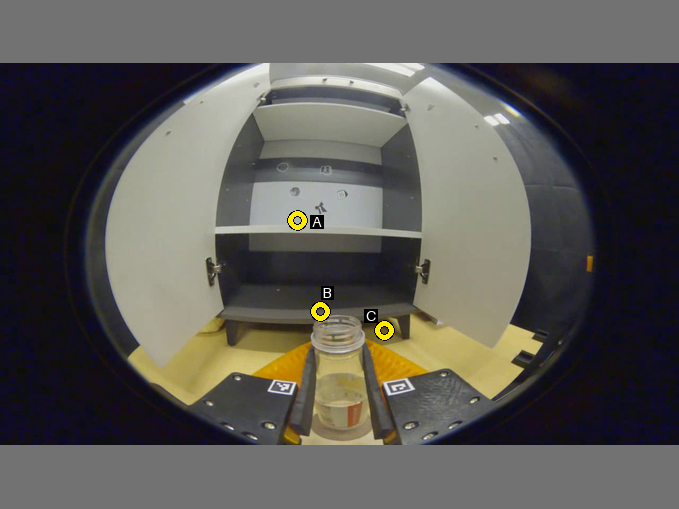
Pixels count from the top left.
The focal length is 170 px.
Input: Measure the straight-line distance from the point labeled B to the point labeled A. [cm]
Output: about 38.3 cm
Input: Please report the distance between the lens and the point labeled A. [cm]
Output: about 59.6 cm
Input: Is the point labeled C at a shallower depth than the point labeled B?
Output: no
